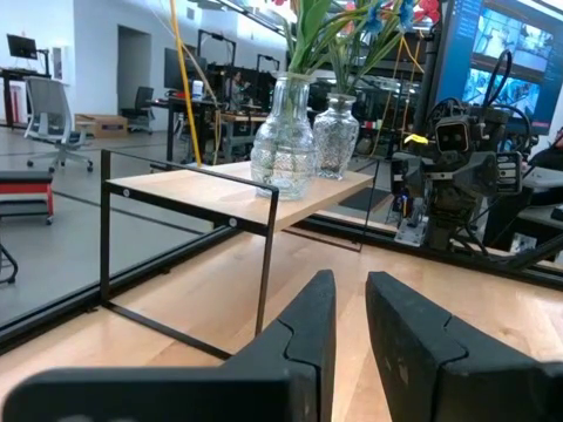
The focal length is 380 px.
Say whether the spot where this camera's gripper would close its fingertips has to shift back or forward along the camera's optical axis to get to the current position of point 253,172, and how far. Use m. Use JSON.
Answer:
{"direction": "forward", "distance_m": 0.329}

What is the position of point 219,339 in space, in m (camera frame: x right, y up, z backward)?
(-0.064, -0.136, -0.406)

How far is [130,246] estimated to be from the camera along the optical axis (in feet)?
8.57

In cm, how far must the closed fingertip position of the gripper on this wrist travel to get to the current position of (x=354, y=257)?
58.1

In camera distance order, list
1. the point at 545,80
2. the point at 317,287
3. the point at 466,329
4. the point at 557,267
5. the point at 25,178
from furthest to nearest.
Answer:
the point at 25,178 → the point at 545,80 → the point at 557,267 → the point at 317,287 → the point at 466,329

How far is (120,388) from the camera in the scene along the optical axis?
0.04 meters

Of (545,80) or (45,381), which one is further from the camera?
(545,80)

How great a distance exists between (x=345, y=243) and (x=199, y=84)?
386.9cm

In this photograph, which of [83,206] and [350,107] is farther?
[83,206]

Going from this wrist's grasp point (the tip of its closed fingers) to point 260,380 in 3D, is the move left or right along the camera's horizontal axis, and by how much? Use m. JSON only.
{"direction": "left", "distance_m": 0.021}

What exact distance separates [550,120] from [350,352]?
4.772 ft

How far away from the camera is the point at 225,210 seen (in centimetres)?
35.5

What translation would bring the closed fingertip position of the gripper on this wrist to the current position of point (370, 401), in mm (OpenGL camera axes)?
(61, -152, -227)

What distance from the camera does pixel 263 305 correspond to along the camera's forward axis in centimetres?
34.6

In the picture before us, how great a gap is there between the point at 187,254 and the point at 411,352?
0.55 metres

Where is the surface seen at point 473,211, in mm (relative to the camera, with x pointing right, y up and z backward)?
(349, -1, -663)

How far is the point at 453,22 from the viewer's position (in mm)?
987

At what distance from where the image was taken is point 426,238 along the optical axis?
2.354ft

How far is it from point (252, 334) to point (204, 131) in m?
4.39

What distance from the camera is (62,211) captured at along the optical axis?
311.8 cm

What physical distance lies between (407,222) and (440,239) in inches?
3.82

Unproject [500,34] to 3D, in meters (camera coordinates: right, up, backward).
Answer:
(0.658, 0.532, -1.089)

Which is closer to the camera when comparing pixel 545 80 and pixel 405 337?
pixel 405 337

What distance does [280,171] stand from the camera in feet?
1.37

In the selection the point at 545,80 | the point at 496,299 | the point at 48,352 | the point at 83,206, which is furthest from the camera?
the point at 83,206

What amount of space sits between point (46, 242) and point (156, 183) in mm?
2522

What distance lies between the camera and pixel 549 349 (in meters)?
0.44
